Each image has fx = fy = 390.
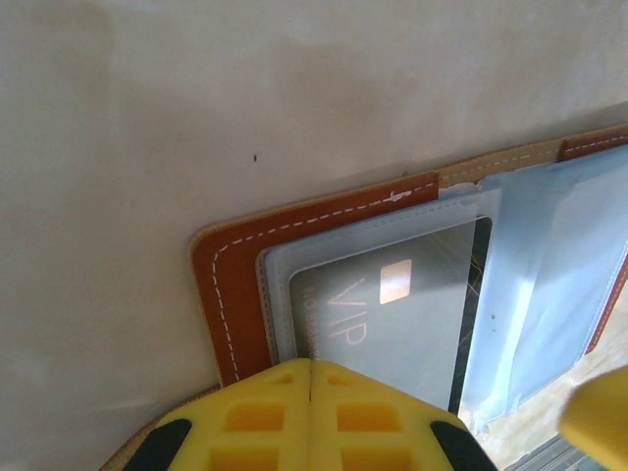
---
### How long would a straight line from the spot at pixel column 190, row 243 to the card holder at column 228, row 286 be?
11mm.

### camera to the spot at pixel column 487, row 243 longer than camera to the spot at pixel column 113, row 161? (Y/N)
Y.

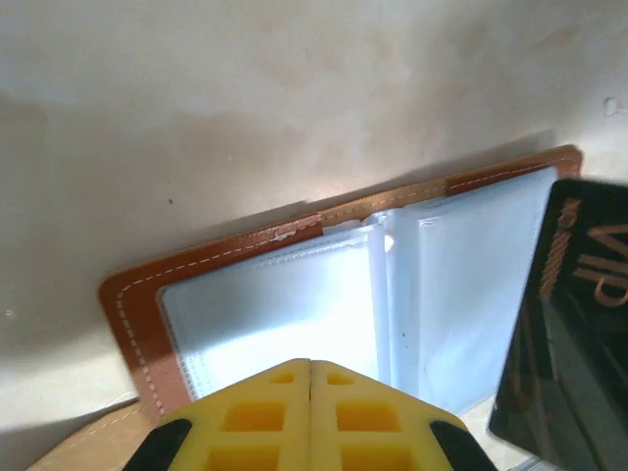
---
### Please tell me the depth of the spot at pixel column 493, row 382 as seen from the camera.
154mm.

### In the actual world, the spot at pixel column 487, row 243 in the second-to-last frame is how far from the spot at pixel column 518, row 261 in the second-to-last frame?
12mm.

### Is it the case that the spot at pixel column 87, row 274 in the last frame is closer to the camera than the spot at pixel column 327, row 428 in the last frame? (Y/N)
N.

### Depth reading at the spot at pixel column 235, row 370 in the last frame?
107mm.

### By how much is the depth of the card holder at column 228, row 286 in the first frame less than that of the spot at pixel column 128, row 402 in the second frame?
30mm.

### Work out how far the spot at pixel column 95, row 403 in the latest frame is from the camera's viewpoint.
102mm.

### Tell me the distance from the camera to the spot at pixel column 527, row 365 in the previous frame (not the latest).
128mm.

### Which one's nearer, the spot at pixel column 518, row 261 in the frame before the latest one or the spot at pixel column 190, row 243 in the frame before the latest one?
The spot at pixel column 190, row 243 in the frame before the latest one.

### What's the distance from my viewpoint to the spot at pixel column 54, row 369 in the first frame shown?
71mm.

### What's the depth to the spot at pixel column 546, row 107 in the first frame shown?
102mm.

